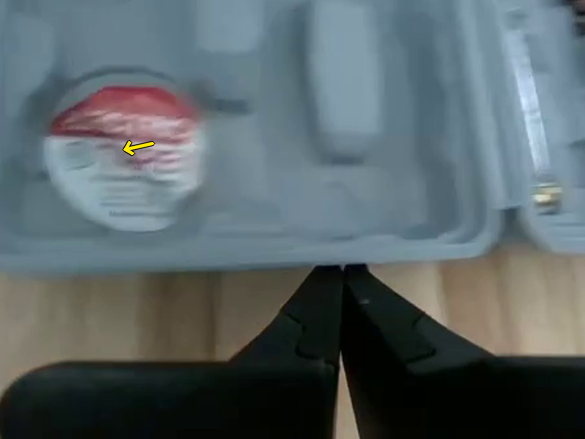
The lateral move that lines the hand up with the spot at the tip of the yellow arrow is 0.050m left.
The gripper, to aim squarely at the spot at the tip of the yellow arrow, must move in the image up.
